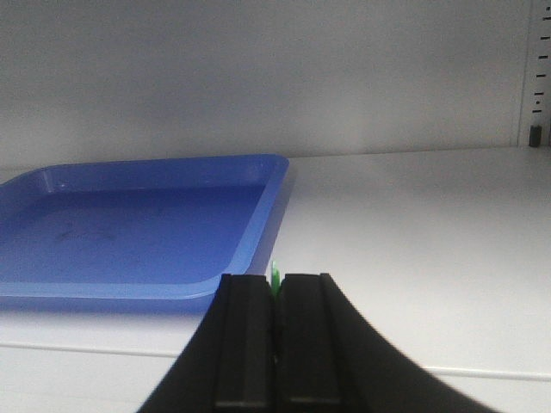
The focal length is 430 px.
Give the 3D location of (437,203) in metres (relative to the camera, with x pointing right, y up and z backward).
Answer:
(0.149, -0.009, -0.390)

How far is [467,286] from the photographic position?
0.276 m

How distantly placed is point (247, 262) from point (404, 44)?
34.5cm

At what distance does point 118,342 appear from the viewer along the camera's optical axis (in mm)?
265

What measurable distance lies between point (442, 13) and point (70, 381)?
0.481m

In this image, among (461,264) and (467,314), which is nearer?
(467,314)

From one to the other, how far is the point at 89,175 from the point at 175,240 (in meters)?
0.209

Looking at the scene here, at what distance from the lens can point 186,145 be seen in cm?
59.1

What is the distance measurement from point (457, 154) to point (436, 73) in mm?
96

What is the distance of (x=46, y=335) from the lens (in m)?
0.280

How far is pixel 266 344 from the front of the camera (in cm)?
8.5

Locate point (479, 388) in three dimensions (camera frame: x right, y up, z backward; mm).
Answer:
(99, -94, -206)

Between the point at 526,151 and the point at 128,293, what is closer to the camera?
the point at 128,293

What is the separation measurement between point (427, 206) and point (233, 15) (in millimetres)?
318

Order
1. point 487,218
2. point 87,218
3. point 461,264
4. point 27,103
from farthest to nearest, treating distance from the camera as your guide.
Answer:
point 27,103
point 87,218
point 487,218
point 461,264

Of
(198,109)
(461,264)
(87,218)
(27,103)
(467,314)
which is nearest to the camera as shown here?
(467,314)

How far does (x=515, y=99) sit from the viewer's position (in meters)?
0.484

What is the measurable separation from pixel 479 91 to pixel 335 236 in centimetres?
27.5

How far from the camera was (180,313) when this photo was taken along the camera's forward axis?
0.282 metres

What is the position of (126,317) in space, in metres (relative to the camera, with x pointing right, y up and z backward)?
(-0.099, -0.083, -0.287)

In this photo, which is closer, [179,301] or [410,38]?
[179,301]

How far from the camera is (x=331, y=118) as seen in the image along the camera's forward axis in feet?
1.761

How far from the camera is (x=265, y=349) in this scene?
0.083m
